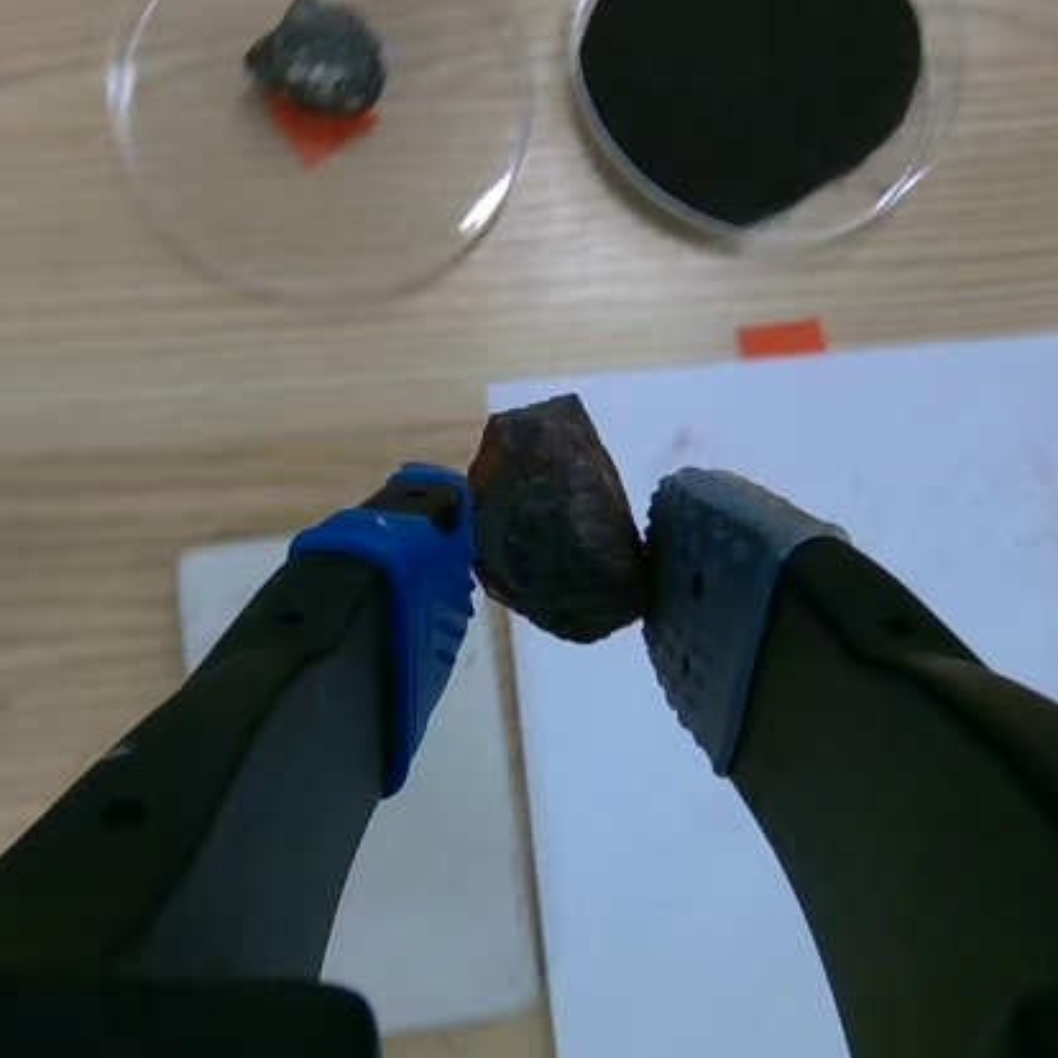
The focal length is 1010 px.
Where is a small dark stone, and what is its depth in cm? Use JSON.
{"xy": [318, 57], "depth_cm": 20.8}
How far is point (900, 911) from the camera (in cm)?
9.3
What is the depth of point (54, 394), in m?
0.218
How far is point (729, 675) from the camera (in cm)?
12.4
